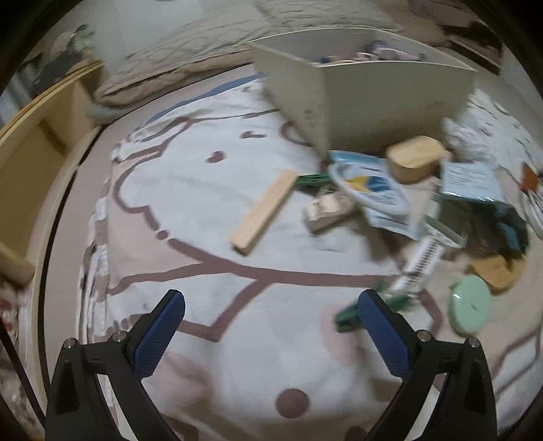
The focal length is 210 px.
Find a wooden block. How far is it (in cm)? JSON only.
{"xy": [244, 239], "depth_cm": 17.6}
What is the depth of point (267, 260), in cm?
17.0
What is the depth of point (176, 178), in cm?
24.1
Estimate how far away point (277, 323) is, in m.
0.140
